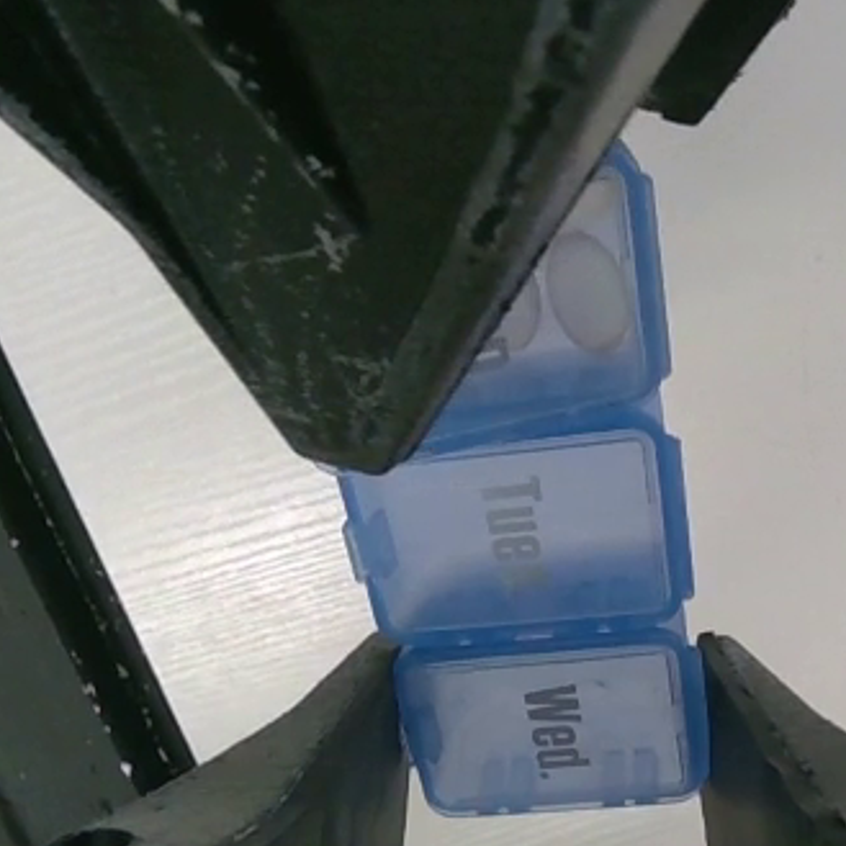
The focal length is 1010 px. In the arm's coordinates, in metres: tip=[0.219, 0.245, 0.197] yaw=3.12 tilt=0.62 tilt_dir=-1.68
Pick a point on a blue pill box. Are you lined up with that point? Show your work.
Blue pill box: at (579, 343)
Where the gripper would land if lowered straight down: (556, 650)
Gap right in the image ≈ 0.001 m
Gap up in the image ≈ 0.047 m
Image right, in the arm's axes = (cos(yaw), sin(yaw)) = (cos(3.12), sin(3.12)) = (-1.000, 0.022)
Image up, in the arm's axes = (-sin(yaw), cos(yaw)) = (-0.022, -1.000)
Move = gap right × image right + gap up × image up = 0.001 × (-1.000, 0.022) + 0.047 × (-0.022, -1.000) = (-0.002, -0.047) m
New position = tip + move = (0.219, 0.245) + (-0.002, -0.047) = (0.217, 0.198) m
Length of the move = √((-0.002)² + (-0.047)²) = 0.047 m
Lined up (within 0.02 m)? 0.047 ≥ 0.02, so no
